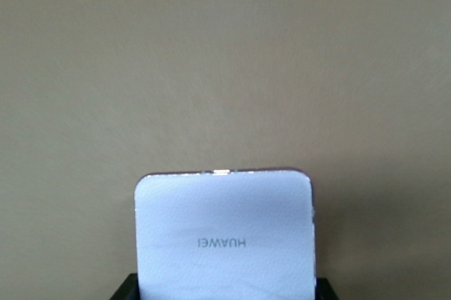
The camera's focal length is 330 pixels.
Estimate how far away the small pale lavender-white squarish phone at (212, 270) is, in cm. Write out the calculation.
Actual size ≈ 7.4 cm
Opposite edges: (139, 272), (314, 268)
Size in the image = √((314 - 139)² + (272 - 268)²) = 175 px
Distance from the camera = focal length · actual size / size in the image = 330 · 7.4 / 175 = 14.0 cm
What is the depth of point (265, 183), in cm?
13.4
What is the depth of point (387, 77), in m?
0.171
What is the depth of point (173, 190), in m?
0.137
